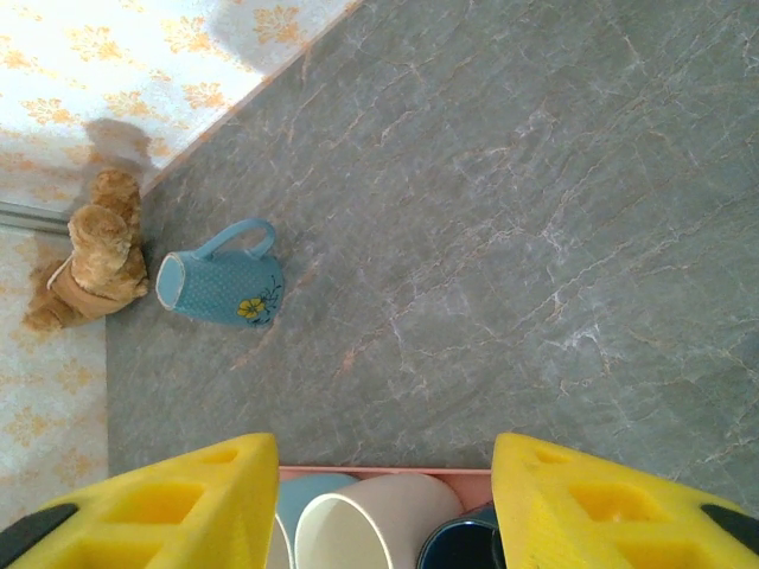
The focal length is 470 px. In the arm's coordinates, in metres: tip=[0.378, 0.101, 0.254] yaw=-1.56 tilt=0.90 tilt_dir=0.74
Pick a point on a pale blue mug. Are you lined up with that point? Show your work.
Pale blue mug: at (233, 287)
Spot straight below the gripper: (646, 390)
Error right in the picture ≈ -0.336 m
Error up in the picture ≈ 0.089 m
Picture right, in the arm's axes = (cos(yaw), sin(yaw)) = (cos(-1.56), sin(-1.56)) = (0.011, -1.000)
Picture up, in the arm's axes = (-sin(yaw), cos(yaw)) = (1.000, 0.011)
Move = error right * picture right + error up * picture up = -0.336 * (0.011, -1.000) + 0.089 * (1.000, 0.011) = (0.085, 0.337) m
Goal = tip + move = (0.378, 0.101) + (0.085, 0.337) = (0.463, 0.438) m
Distance to move = sqrt(0.085^2 + 0.337^2) = 0.348 m
Lined up (within 0.02 m)? 0.348 >= 0.02, so no
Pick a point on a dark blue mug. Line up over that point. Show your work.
Dark blue mug: at (467, 542)
Spot straight below the gripper: (646, 390)
Error right in the picture ≈ -0.096 m
Error up in the picture ≈ -0.092 m
Picture right, in the arm's axes = (cos(yaw), sin(yaw)) = (cos(-1.56), sin(-1.56)) = (0.011, -1.000)
Picture up, in the arm's axes = (-sin(yaw), cos(yaw)) = (1.000, 0.011)
Move = error right * picture right + error up * picture up = -0.096 * (0.011, -1.000) + (-0.092) * (1.000, 0.011) = (-0.093, 0.095) m
Goal = tip + move = (0.378, 0.101) + (-0.093, 0.095) = (0.285, 0.196) m
Distance to move = sqrt((-0.093)^2 + 0.095^2) = 0.133 m
Lined up before moving (within 0.02 m)? 0.133 >= 0.02, so no
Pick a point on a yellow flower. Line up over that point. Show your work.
Yellow flower: at (252, 307)
Spot straight below the gripper: (646, 390)
Error right in the picture ≈ -0.339 m
Error up in the picture ≈ 0.072 m
Picture right, in the arm's axes = (cos(yaw), sin(yaw)) = (cos(-1.56), sin(-1.56)) = (0.011, -1.000)
Picture up, in the arm's axes = (-sin(yaw), cos(yaw)) = (1.000, 0.011)
Move = error right * picture right + error up * picture up = -0.339 * (0.011, -1.000) + 0.072 * (1.000, 0.011) = (0.068, 0.340) m
Goal = tip + move = (0.378, 0.101) + (0.068, 0.340) = (0.446, 0.441) m
Distance to move = sqrt(0.068^2 + 0.340^2) = 0.347 m
Lined up before moving (within 0.02 m)? 0.347 >= 0.02, so no
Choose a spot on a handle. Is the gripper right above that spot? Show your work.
Handle: at (204, 251)
Spot straight below the gripper: (646, 390)
Error right in the picture ≈ -0.343 m
Error up in the picture ≈ 0.121 m
Picture right, in the arm's axes = (cos(yaw), sin(yaw)) = (cos(-1.56), sin(-1.56)) = (0.011, -1.000)
Picture up, in the arm's axes = (-sin(yaw), cos(yaw)) = (1.000, 0.011)
Move = error right * picture right + error up * picture up = -0.343 * (0.011, -1.000) + 0.121 * (1.000, 0.011) = (0.117, 0.344) m
Goal = tip + move = (0.378, 0.101) + (0.117, 0.344) = (0.495, 0.445) m
Distance to move = sqrt(0.117^2 + 0.344^2) = 0.363 m
Lined up (within 0.02 m)? 0.363 >= 0.02, so no
